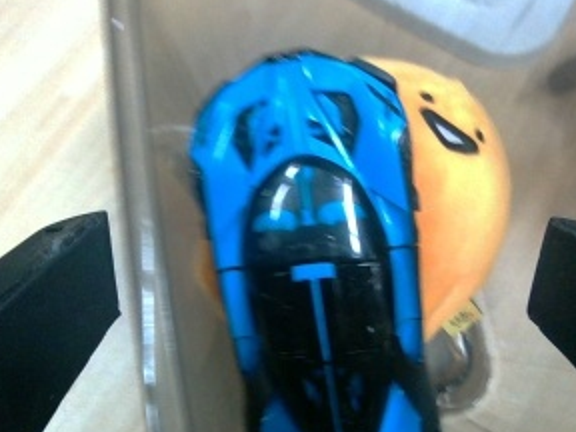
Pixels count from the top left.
Input: Range to the orange toy @ (459, 195)? Use a full sentence.
Output: The estimated depth of the orange toy @ (459, 195) from the camera is 16.9cm.
Input: distance from camera to point (395, 139)? Use a full sentence.
Output: From where the picture was taken, point (395, 139) is about 13.2cm away.
Input: Next: point (549, 171) or the car @ (309, 225), which is closer to the camera? Use a full sentence.
Output: Between point (549, 171) and the car @ (309, 225), the one closer to the camera is the car @ (309, 225).
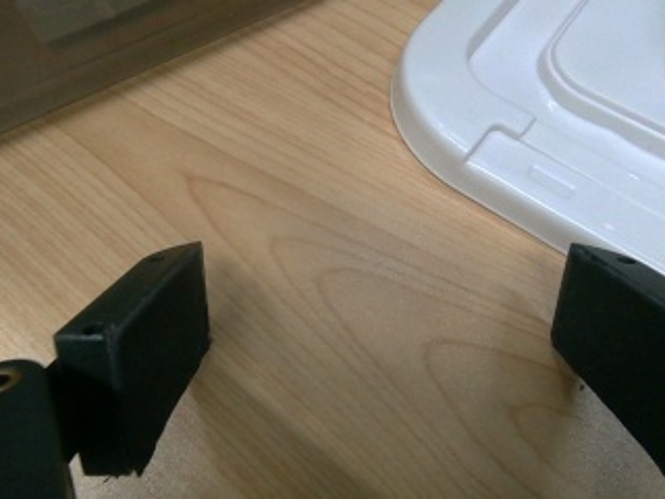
Input: Range to point (460, 369)? Use a full sentence.
Output: The estimated depth of point (460, 369) from the camera is 9.8cm.
Input: distance from camera to the table @ (312, 258)? Use a full sentence.
Output: From where the picture was taken, the table @ (312, 258) is about 11.1cm away.
